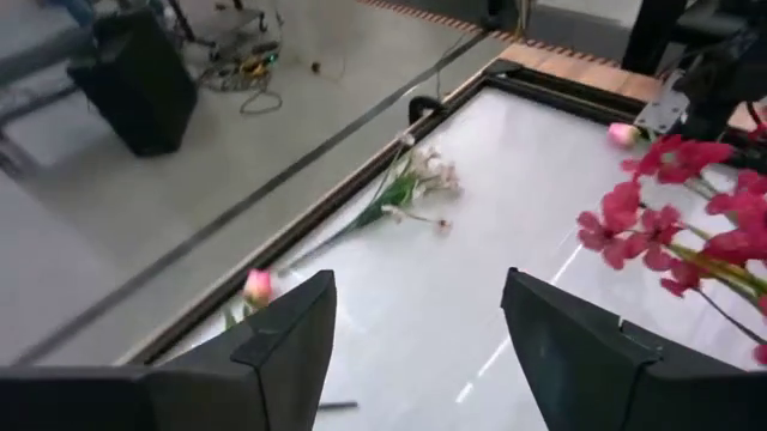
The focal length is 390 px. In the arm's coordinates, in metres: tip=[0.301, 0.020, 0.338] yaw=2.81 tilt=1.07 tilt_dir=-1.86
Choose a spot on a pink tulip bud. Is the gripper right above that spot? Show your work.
Pink tulip bud: at (257, 291)
Where the gripper would land: below the picture
Gap right in the picture ≈ -0.207 m
Gap up in the picture ≈ 0.204 m
Picture right, in the arm's axes = (cos(yaw), sin(yaw)) = (cos(2.81), sin(2.81)) = (-0.946, 0.326)
Picture up, in the arm's axes = (-sin(yaw), cos(yaw)) = (-0.326, -0.946)
Move = gap right × picture right + gap up × picture up = -0.207 × (-0.946, 0.326) + 0.204 × (-0.326, -0.946) = (0.129, -0.260) m
Target = tip + move = (0.301, 0.020) + (0.129, -0.260) = (0.430, -0.240) m
Distance to move = √(0.129² + (-0.260)²) = 0.290 m
Lined up (within 0.02 m)? 0.290 ≥ 0.02, so no
